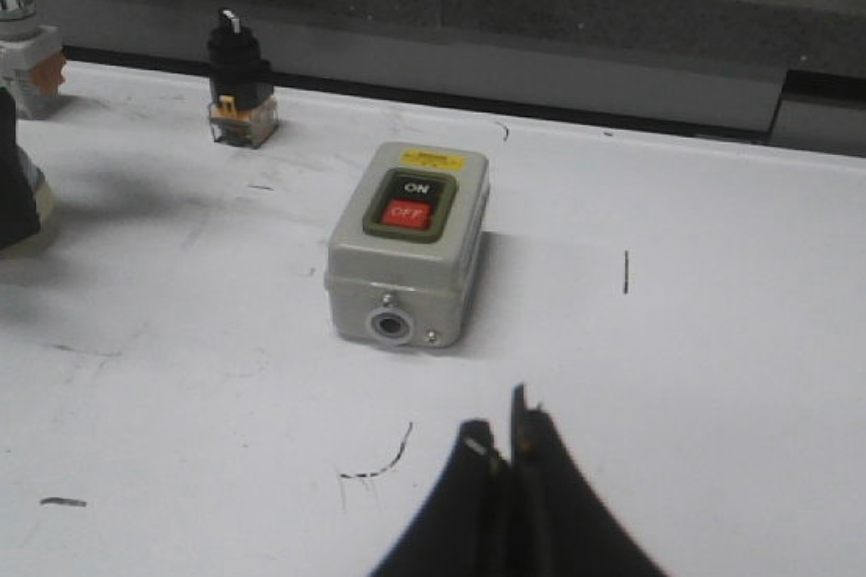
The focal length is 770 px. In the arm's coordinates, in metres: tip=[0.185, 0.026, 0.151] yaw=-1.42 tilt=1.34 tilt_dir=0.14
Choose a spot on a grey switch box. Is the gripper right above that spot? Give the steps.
Grey switch box: at (407, 238)
Where the gripper would land: below the image
Gap right in the image ~ -0.037 m
Gap up in the image ~ 0.190 m
Image right, in the arm's axes = (cos(yaw), sin(yaw)) = (cos(-1.42), sin(-1.42)) = (0.150, -0.989)
Image up, in the arm's axes = (-sin(yaw), cos(yaw)) = (0.989, 0.150)
Move = gap right * image right + gap up * image up = -0.037 * (0.150, -0.989) + 0.190 * (0.989, 0.150) = (0.182, 0.065) m
New position = tip + move = (0.185, 0.026) + (0.182, 0.065) = (0.367, 0.091) m
Distance to move = sqrt(0.182**2 + 0.065**2) = 0.193 m
Lined up (within 0.02 m)? 0.193 >= 0.02, so no
